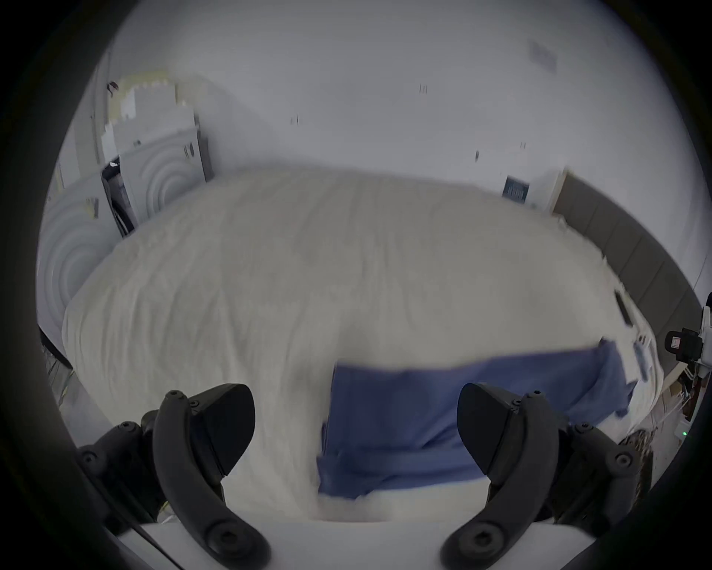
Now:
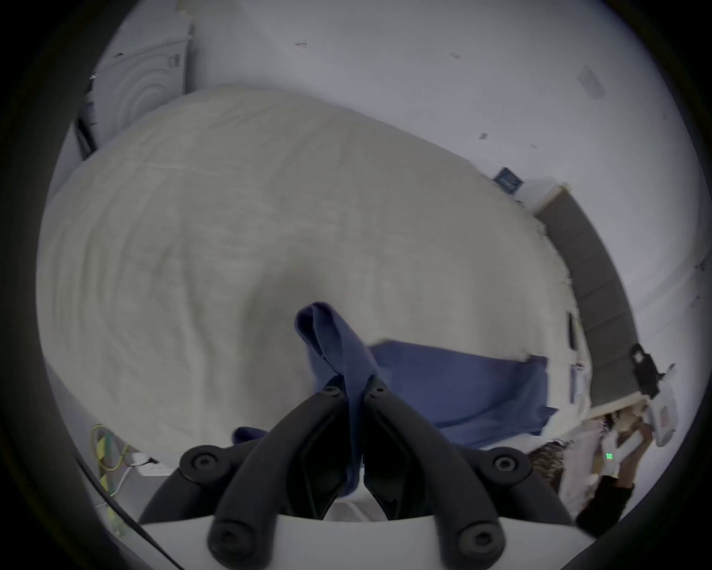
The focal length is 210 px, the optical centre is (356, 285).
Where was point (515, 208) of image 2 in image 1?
[532, 213]
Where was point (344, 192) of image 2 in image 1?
[366, 238]
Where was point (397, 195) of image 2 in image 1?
[415, 230]
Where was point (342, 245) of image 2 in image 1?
[374, 281]
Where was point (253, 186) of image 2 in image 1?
[283, 247]
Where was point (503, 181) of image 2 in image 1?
[511, 191]
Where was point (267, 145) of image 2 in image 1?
[289, 213]
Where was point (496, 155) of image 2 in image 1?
[496, 168]
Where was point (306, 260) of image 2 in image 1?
[343, 299]
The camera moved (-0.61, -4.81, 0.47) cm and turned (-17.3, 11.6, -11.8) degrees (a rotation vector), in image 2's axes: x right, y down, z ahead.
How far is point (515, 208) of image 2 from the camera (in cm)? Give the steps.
Same point in image 1: (532, 213)
Lens distortion: too large to triangulate
Depth ≈ 82.6 cm
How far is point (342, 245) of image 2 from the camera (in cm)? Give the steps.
Same point in image 1: (374, 281)
Lens distortion: small
Corrected for the turn = (374, 281) rotated by (17.3, -11.6, 11.8) degrees = (338, 215)
Parallax in y = 215 - 245 = -30 px
Pixels from centre = 215 - 285 = -70 px
Depth = (focal length · move down - pixels from centre · move ahead) / parallax = (210 · (-4.81) - (-70) · 0.47) / (-30) = (-1010.1 - (-32.9)) / (-30) = -977.2 / (-30) = 32.6 cm
